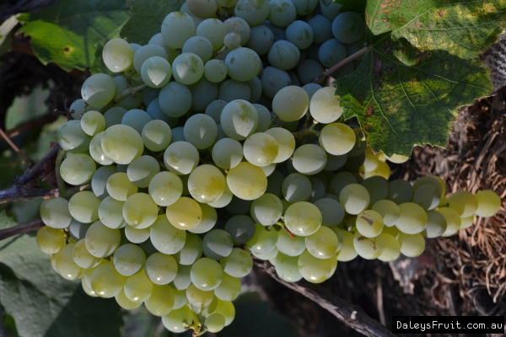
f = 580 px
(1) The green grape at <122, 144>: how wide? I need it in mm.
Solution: 16 mm.
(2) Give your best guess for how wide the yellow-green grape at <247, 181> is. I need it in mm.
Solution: 15 mm.
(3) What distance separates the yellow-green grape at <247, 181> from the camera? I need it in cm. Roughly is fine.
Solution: 21 cm.
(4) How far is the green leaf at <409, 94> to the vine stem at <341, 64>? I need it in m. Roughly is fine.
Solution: 0.03 m.
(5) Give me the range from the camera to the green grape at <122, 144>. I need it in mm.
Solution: 212 mm.
